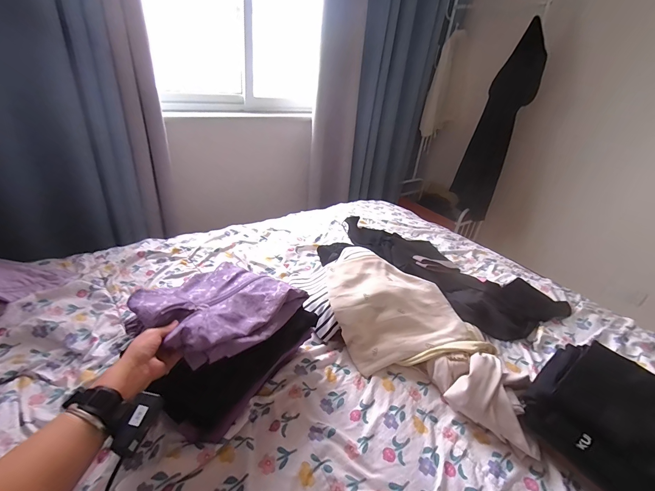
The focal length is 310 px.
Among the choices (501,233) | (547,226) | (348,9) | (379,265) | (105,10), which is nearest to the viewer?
(379,265)

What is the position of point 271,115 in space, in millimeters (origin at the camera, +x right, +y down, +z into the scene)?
(-312, -728, 1740)

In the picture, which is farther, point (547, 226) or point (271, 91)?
point (547, 226)

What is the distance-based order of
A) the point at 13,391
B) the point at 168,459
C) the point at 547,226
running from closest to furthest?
the point at 168,459 → the point at 13,391 → the point at 547,226

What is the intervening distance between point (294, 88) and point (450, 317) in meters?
1.487

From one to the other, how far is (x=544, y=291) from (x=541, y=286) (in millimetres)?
23

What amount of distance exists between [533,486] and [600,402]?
192 millimetres

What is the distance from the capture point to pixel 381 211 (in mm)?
1539

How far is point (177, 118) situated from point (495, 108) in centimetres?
175.0

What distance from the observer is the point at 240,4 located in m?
1.516

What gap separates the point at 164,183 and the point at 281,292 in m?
1.135

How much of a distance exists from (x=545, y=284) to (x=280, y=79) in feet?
5.139

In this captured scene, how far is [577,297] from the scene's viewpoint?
1.068 m

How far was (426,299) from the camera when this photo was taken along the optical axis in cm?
84.5

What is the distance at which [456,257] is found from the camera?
1.215m

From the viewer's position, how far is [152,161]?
1.404 meters

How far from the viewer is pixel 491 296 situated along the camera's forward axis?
38.08 inches

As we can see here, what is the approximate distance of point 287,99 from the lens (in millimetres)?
1745

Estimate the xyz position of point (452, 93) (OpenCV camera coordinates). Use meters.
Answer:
(0.929, -1.124, 2.304)

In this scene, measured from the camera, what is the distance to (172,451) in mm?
531

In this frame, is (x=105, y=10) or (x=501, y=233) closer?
(x=105, y=10)

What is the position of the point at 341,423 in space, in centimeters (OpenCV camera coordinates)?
(2.9, 36.5, 63.5)

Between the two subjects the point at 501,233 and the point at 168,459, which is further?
the point at 501,233
